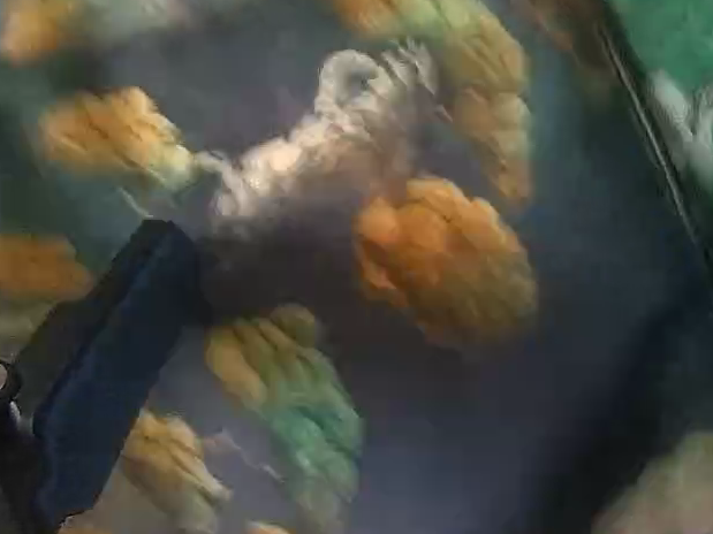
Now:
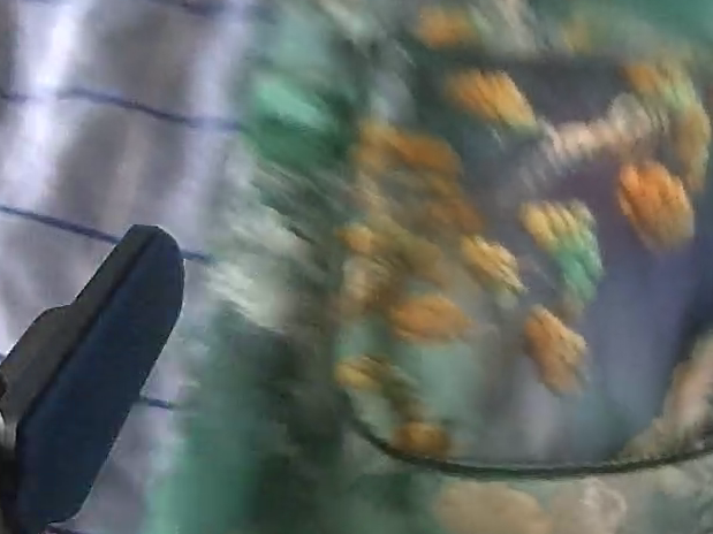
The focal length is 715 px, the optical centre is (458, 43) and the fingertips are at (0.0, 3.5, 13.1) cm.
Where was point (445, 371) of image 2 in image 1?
out of view
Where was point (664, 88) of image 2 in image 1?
[411, 2]
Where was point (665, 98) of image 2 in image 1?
[416, 22]
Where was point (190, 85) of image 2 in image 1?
out of view
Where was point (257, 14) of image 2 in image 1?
out of view
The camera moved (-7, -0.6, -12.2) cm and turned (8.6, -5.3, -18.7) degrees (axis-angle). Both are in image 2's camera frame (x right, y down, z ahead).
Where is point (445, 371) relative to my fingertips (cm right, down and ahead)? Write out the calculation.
In image 1: out of view, so can't triangulate
Estimated depth ≈ 18.6 cm
Right of the camera ≈ -0.4 cm
Down from the camera ≈ 9.2 cm
Offset = (right, down, depth) − fingertips = (-0.4, 9.2, 18.6) − (0.0, 3.5, 13.1) = (-0.4, 5.7, 5.5) cm
Between the fingers? no
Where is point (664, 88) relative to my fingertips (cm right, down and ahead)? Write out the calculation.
In image 1: (411, 2)
Lens distortion: small
Corrected for the turn = (411, 2) rotated by (-8.6, 5.3, 18.7) degrees = (474, 106)
Disparity in x = 474 − 664 = -190 px
Pixels from centre = 474 − 458 = 16 px
Depth = (focal length × move right − pixels from centre × move ahead) / disparity = (715 × (-7) − 16 × (-12.2)) / (-190) = (-5005 − (-195.2)) / (-190) = -4809.8 / (-190) = 25.3 cm
Right of the camera ≈ 7.5 cm
Down from the camera ≈ 1.6 cm
Offset = (right, down, depth) − fingertips = (7.5, 1.6, 25.3) − (0.0, 3.5, 13.1) = (7.5, -1.9, 12.2) cm
Between the fingers? no
